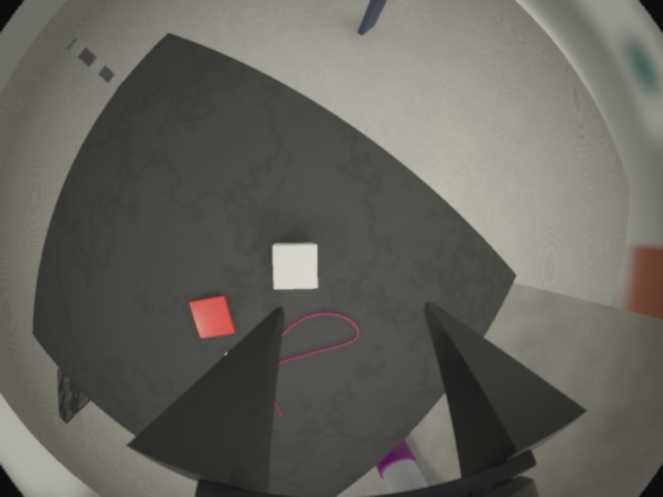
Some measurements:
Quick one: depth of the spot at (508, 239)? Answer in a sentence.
The camera is separated from the spot at (508, 239) by 140.4 centimetres.

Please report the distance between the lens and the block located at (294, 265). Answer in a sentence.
Looking through the camera, the block located at (294, 265) is about 28.0 centimetres away.

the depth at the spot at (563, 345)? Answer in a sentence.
From the viewpoint of this photo, the spot at (563, 345) is 27.3 centimetres away.

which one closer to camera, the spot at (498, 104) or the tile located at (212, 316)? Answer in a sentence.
Measured from the camera, the closer of the spot at (498, 104) and the tile located at (212, 316) is the tile located at (212, 316).

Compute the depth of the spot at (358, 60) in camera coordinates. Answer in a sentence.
The estimated depth of the spot at (358, 60) from the camera is 116.5 centimetres.

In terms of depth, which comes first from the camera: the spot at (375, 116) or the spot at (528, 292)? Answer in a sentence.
Between the spot at (528, 292) and the spot at (375, 116), the nearer to the camera turns out to be the spot at (528, 292).

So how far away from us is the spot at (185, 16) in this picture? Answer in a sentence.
The photo places the spot at (185, 16) at a depth of 94.4 centimetres.

